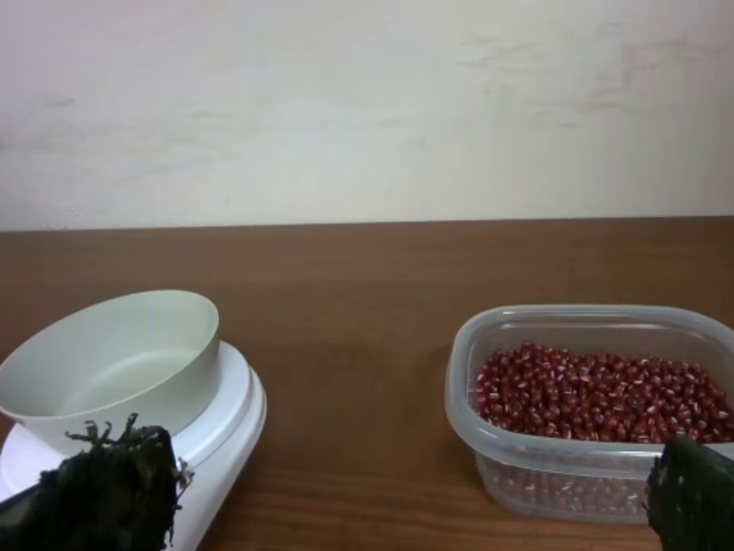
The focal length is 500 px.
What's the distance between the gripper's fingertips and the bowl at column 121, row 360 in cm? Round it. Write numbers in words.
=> Thirty-two centimetres
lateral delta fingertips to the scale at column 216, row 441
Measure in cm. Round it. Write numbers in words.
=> Left: twelve centimetres
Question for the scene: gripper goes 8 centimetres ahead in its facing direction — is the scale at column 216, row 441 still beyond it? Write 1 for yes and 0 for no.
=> 1
